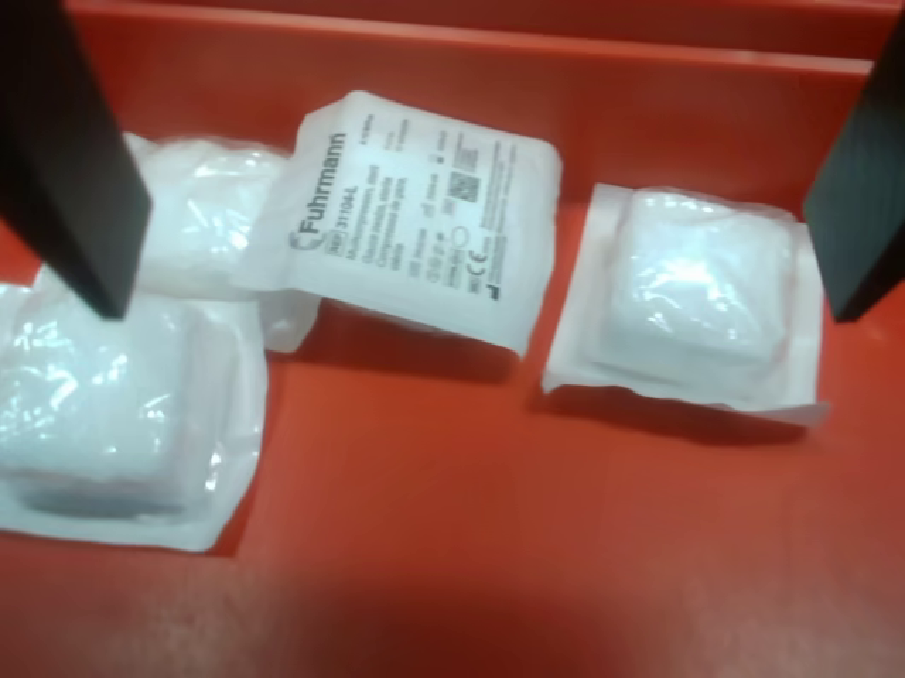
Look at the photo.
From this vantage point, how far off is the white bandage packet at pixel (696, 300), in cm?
22.7 cm.
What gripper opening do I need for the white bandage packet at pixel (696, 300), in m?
0.071 m.
